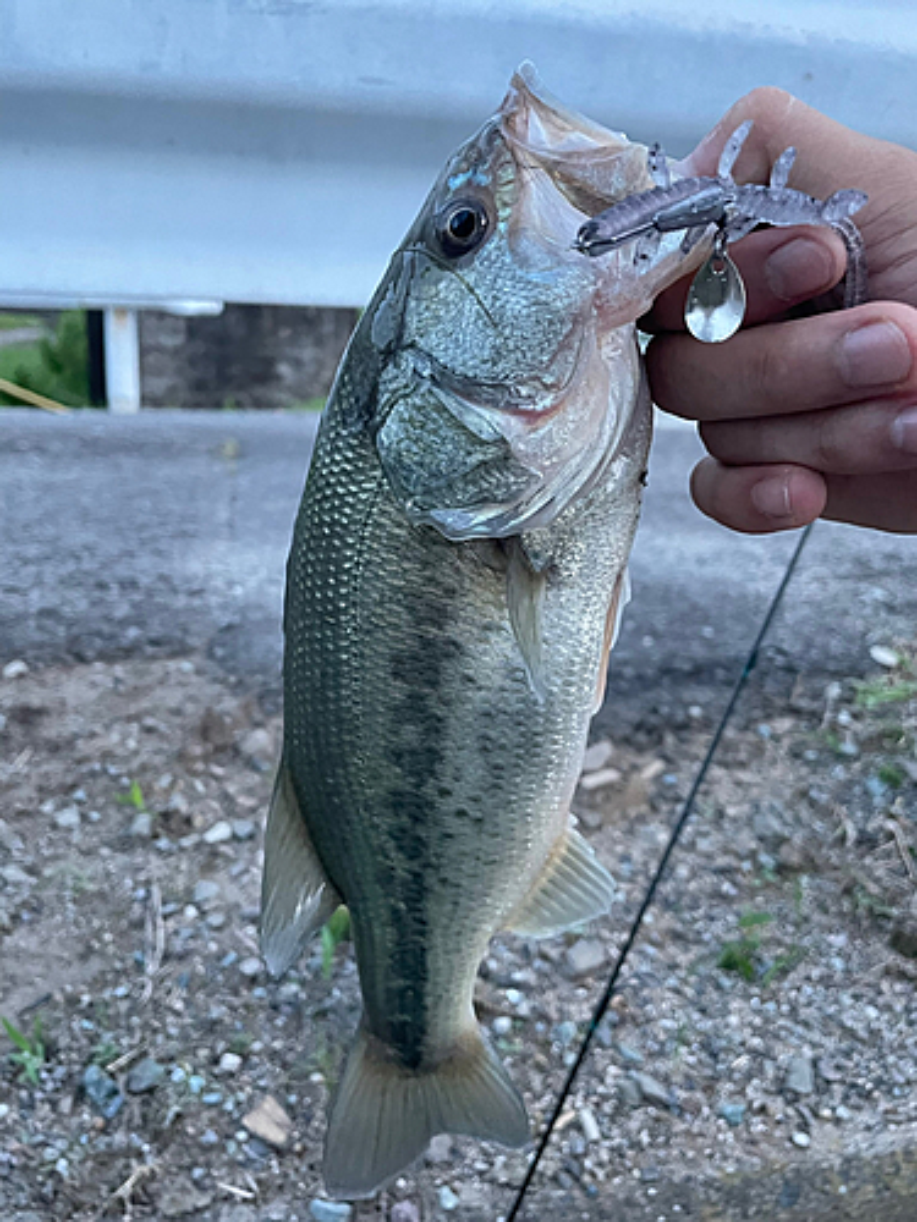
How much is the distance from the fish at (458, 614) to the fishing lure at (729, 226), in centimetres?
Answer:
10.1 centimetres
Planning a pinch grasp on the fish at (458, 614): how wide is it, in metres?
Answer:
0.069 metres
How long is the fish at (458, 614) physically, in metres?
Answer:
0.239 metres
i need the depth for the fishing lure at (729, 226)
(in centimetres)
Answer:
29.8 centimetres
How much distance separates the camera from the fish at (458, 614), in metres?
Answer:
0.353 metres
